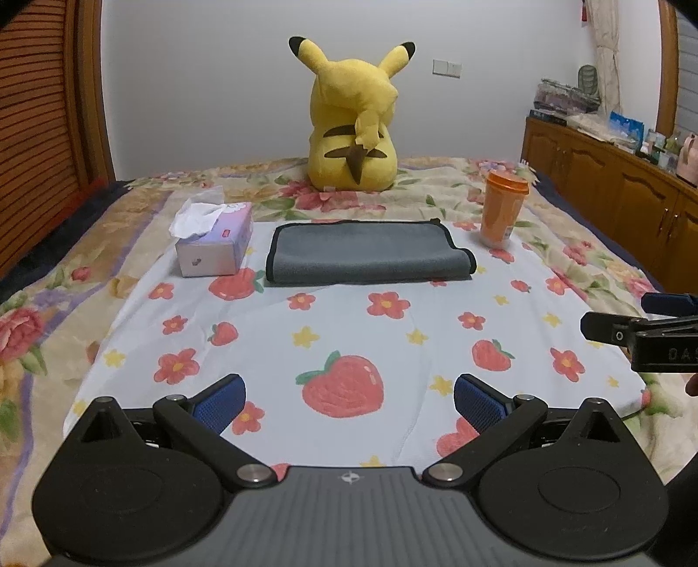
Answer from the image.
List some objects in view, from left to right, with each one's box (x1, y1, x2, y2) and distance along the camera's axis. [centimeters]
white strawberry print cloth: [76, 222, 645, 475]; 31.1 cm
tissue box: [176, 203, 253, 277]; 41.8 cm
gray folded mat: [266, 219, 476, 286]; 48.1 cm
yellow Pikachu plush toy: [289, 37, 415, 191]; 64.8 cm
white wall switch: [433, 59, 448, 75]; 140.4 cm
white wall switch: [447, 62, 462, 78]; 141.4 cm
orange plastic cup: [480, 171, 530, 248]; 47.8 cm
clear plastic container: [534, 79, 600, 115]; 134.6 cm

